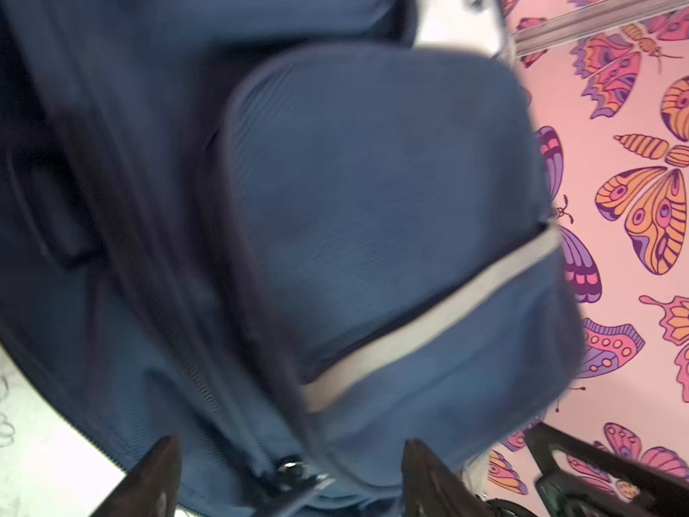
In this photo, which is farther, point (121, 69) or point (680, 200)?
point (680, 200)

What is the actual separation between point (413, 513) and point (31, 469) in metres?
0.151

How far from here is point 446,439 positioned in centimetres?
14.7

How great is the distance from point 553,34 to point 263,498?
90.8 cm

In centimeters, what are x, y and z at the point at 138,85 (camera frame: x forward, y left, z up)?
(8.7, 5.8, 4.5)

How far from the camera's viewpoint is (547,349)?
19.1cm

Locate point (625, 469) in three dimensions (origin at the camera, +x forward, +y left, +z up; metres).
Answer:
(0.212, -0.152, -0.109)

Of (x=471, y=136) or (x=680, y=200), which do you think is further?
(x=680, y=200)

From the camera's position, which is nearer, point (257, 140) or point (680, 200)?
point (257, 140)

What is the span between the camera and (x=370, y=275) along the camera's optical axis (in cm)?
12.6

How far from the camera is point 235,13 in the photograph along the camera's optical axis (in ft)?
0.328

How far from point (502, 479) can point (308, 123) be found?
2.727 ft

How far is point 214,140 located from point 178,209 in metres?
0.022

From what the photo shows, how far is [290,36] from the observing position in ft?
0.375

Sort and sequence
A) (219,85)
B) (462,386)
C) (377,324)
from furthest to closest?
1. (462,386)
2. (377,324)
3. (219,85)

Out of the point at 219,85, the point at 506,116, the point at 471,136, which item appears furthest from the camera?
the point at 506,116

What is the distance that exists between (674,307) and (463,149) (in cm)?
66.4

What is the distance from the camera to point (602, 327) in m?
0.676

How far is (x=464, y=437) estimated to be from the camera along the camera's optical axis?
0.153 meters

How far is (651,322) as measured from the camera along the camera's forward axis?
642 mm

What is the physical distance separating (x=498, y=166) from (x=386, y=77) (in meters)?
0.087

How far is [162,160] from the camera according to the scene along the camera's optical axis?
0.091 meters

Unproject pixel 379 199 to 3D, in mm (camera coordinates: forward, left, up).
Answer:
(130, -12, 21)
